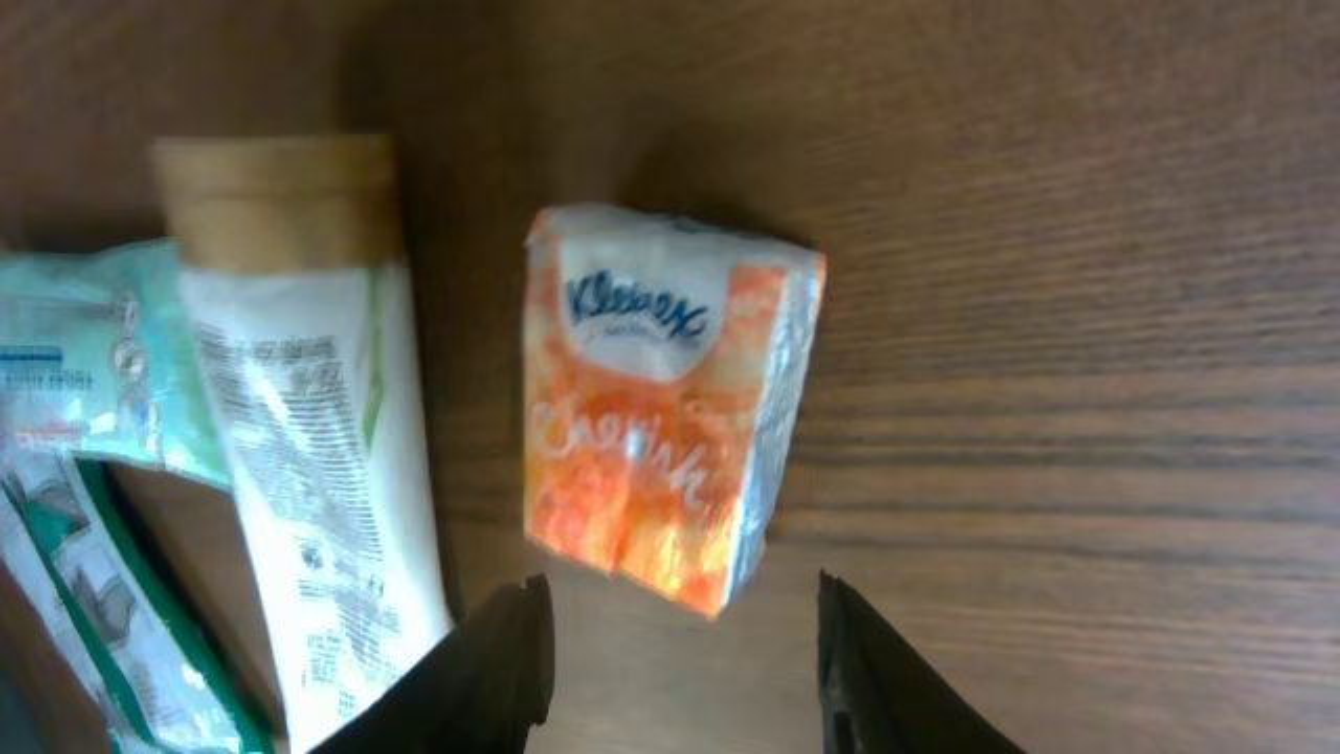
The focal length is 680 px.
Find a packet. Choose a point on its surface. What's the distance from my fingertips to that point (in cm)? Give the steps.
Where the fingertips would meet: pixel (662, 625), depth ≈ 9.5 cm
Packet: pixel (673, 302), depth ≈ 12.0 cm
Forward = object depth - fingertip depth = 12.0 - 9.5 = 2.5 cm
Right of the fingertips ≈ 0.2 cm
Down from the fingertips ≈ -4.8 cm
Straight-line distance = √(forward² + right² + down²) = √(2.5² + 0.2² + (-4.8)²) = 5.4 cm
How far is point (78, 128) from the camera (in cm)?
22.4
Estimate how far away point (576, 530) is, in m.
0.148
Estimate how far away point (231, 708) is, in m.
0.284
